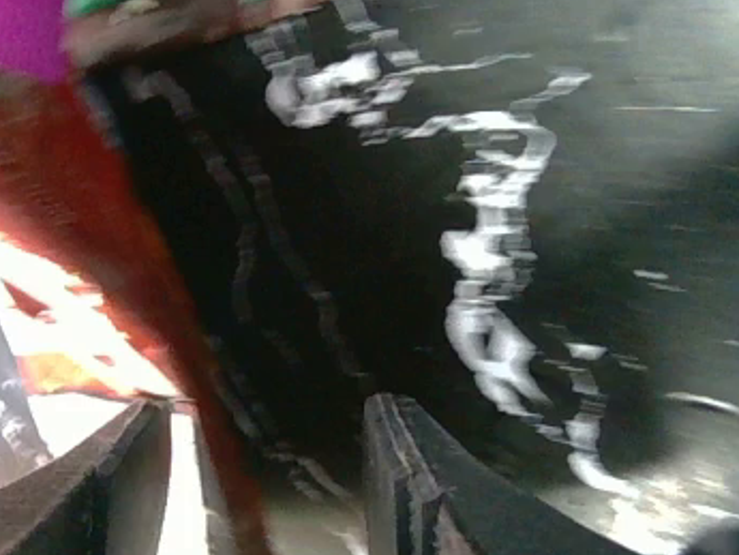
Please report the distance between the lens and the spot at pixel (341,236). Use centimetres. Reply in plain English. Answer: Seen from the camera, the spot at pixel (341,236) lies at a depth of 19.8 centimetres.
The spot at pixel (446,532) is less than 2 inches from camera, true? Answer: No
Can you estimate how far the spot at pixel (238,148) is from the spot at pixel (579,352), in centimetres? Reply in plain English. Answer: Taking depth into account, the spot at pixel (579,352) and the spot at pixel (238,148) are 9.8 centimetres apart.
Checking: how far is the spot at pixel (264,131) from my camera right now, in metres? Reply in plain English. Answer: The spot at pixel (264,131) lies at roughly 0.203 metres from the camera.
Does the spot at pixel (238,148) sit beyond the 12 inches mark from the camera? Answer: No
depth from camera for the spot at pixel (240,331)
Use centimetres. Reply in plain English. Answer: Relative to the camera, the spot at pixel (240,331) sits at a depth of 23.8 centimetres.
